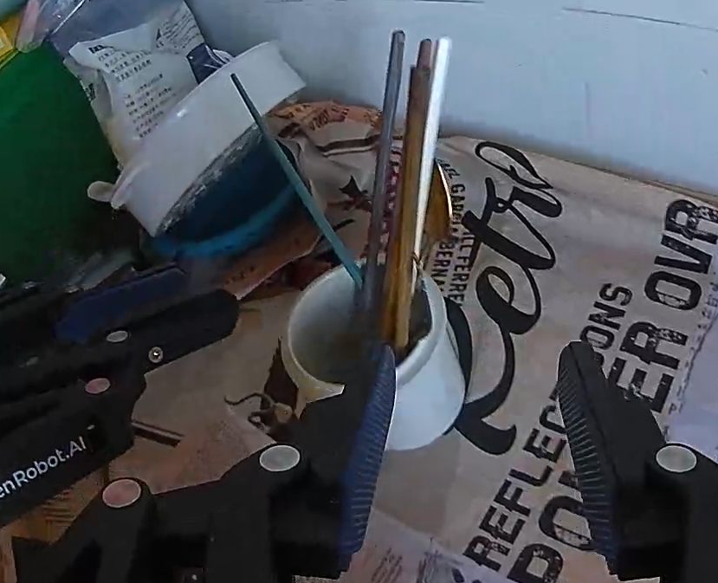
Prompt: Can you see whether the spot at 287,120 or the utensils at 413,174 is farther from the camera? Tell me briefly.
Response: The spot at 287,120, by depth.

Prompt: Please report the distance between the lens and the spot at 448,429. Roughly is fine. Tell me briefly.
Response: Roughly 33 cm from the viewpoint.

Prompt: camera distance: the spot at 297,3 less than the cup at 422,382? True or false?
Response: false

